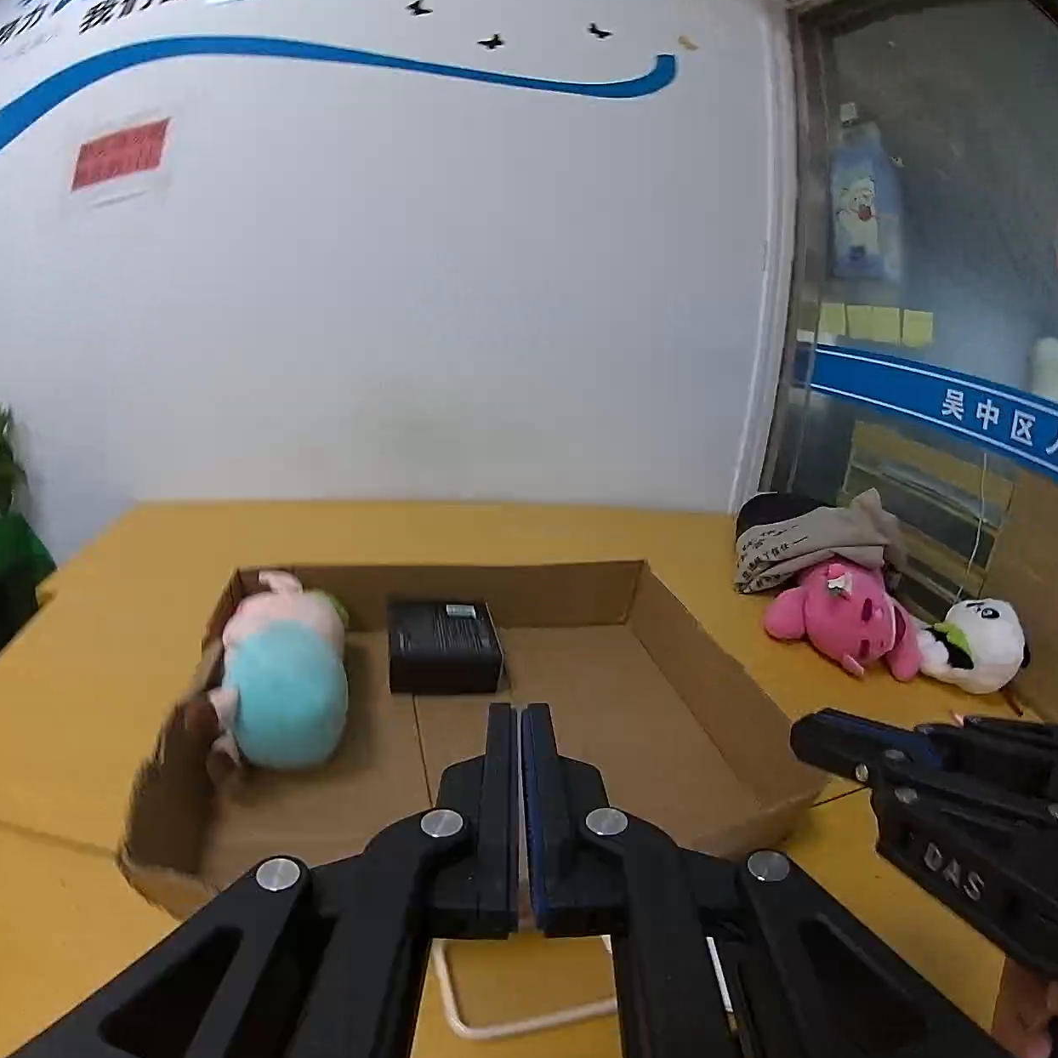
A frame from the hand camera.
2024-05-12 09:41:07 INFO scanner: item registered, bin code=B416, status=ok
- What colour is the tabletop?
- The tabletop is yellow.
- Width across the black carton located at column 442, row 645, please. I need it in millimeters.
- About 100 mm.
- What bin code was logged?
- The logged bin code was B416.
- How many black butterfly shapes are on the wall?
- Three butterfly shapes
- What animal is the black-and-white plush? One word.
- Panda
